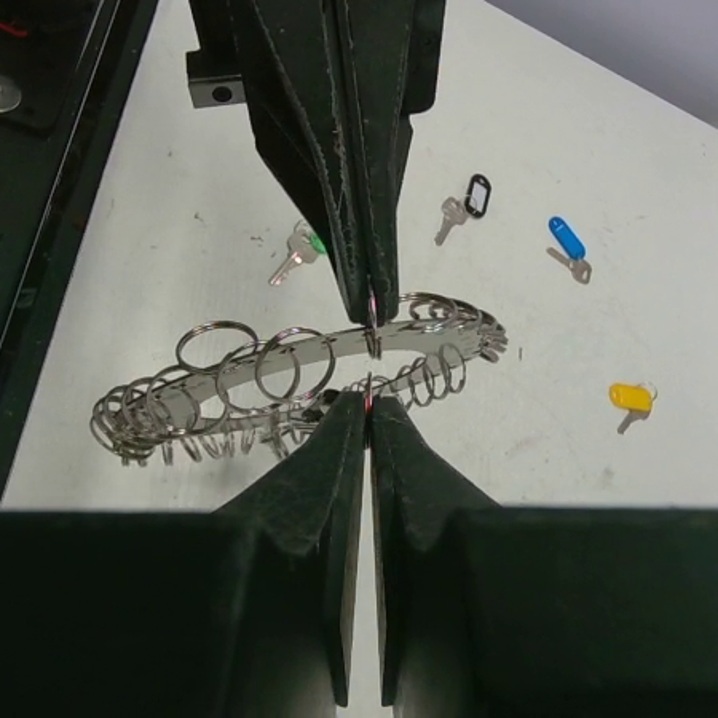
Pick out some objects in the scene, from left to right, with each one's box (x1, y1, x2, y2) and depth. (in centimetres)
key with blue tag: [549, 215, 592, 284]; 59.8 cm
key with yellow tag: [610, 383, 656, 413]; 57.5 cm

